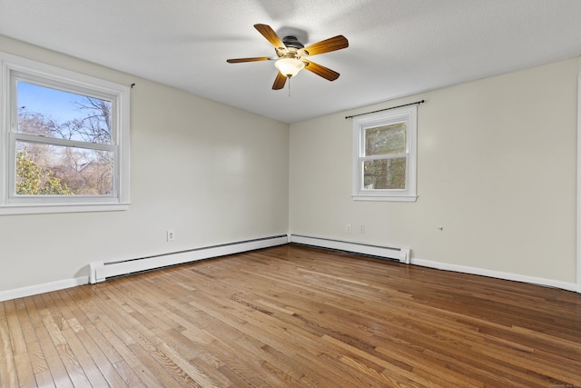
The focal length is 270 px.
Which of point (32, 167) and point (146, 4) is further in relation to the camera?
point (32, 167)

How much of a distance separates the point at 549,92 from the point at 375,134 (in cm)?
204

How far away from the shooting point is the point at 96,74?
9.98 ft

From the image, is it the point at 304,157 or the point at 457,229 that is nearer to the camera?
the point at 457,229

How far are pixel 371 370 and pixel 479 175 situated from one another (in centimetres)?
286

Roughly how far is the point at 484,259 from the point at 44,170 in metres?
4.99

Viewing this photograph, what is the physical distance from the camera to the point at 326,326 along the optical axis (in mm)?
2029

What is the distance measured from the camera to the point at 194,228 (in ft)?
13.0

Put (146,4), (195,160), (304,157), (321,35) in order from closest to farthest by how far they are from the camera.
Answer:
(146,4) < (321,35) < (195,160) < (304,157)

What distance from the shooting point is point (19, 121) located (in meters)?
2.62

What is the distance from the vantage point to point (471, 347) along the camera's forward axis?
1.75m

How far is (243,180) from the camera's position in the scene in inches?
184

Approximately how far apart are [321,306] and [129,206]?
100 inches

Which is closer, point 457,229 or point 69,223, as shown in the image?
point 69,223

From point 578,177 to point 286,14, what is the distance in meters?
3.25

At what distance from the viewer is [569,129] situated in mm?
2801

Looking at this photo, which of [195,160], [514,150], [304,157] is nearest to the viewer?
[514,150]

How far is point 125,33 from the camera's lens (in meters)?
2.42

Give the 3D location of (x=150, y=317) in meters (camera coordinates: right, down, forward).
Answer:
(-1.11, 0.98, 2.16)

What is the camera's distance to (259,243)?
15.8 ft

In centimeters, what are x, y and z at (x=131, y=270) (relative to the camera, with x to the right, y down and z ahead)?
(-190, 91, 324)

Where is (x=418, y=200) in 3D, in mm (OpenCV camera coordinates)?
(1809, 90, 3830)

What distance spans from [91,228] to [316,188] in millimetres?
3405
